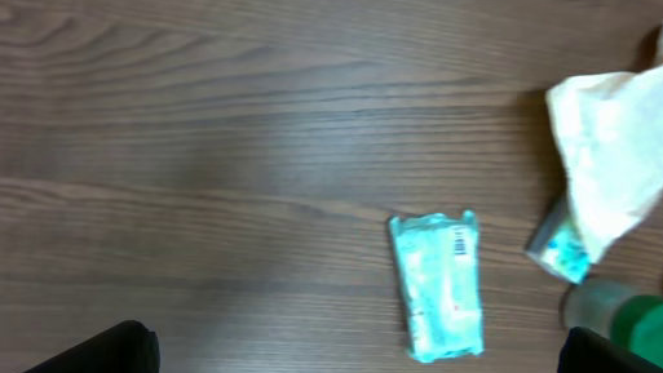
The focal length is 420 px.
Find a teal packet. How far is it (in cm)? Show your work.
Location: (433, 238)
Endpoints: (433, 215), (445, 356)
Apparent span = sqrt((445 - 433)**2 + (356 - 215)**2) = 142 px
Real span ~ 12.2 cm
Depth = focal length * real span / apparent span = 420 * 12.2 / 142 = 36.1 cm
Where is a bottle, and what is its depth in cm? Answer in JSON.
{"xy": [649, 324], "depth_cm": 33.2}
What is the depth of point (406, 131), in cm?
36.4
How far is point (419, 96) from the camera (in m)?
0.363
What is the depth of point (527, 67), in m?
0.380
